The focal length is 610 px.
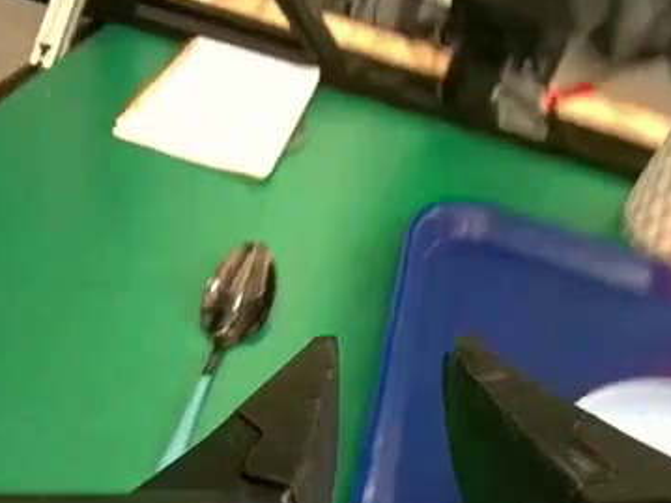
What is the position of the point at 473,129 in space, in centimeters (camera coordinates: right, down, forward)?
(13.6, -11.9, 59.5)

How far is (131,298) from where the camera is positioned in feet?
1.180

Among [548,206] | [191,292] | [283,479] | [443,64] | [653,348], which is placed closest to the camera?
[283,479]

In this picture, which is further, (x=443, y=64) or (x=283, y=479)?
(x=443, y=64)

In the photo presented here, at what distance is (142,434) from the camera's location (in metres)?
0.298

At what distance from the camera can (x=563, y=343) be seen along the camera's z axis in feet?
1.337

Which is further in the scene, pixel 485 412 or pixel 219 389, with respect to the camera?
pixel 219 389

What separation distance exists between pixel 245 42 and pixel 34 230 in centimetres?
31.9

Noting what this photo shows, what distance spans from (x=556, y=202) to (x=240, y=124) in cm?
28.4

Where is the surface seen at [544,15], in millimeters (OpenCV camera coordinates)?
(175, -197, 506)

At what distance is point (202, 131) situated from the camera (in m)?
0.491

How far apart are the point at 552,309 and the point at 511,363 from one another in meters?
0.070

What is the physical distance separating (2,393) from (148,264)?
11.4 centimetres

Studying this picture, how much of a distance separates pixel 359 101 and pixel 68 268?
33.3cm

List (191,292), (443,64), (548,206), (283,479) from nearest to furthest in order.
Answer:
1. (283,479)
2. (191,292)
3. (548,206)
4. (443,64)

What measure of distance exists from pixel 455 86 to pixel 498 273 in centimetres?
22.7

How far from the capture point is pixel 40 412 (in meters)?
0.296

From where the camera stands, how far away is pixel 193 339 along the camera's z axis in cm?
34.8

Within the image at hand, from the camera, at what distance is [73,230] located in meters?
0.389

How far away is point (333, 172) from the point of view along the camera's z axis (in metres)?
0.499

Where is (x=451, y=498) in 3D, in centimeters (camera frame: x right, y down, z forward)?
(5.9, 12.6, 30.6)

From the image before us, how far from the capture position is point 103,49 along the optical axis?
0.561 m

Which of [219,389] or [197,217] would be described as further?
[197,217]
